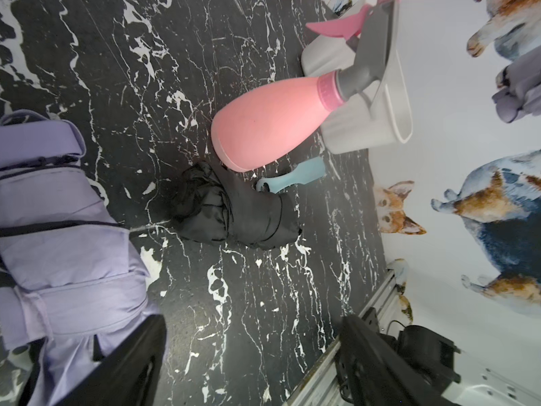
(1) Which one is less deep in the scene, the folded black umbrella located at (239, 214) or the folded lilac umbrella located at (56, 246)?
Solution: folded lilac umbrella
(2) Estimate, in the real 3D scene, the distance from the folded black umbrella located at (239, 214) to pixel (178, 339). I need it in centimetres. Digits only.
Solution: 12.9
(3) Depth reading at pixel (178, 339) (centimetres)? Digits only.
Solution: 21.7
